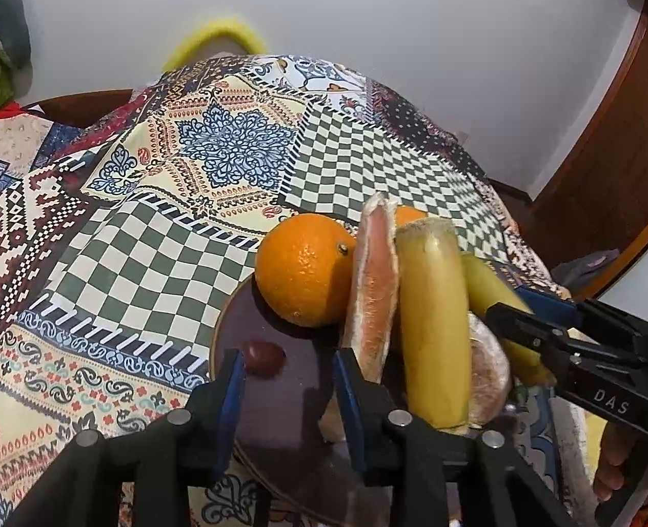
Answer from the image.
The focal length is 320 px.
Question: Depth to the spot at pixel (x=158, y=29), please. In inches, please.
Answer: 32.8 inches

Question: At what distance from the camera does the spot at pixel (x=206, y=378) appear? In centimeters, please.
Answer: 14.3 centimeters

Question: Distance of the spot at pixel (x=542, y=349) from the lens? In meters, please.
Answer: 0.136 meters

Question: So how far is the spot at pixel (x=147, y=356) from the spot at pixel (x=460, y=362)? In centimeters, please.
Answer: 15.7 centimeters

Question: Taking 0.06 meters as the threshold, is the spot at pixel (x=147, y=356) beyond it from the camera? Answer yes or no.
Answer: yes

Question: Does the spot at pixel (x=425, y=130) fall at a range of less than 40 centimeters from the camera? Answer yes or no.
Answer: no

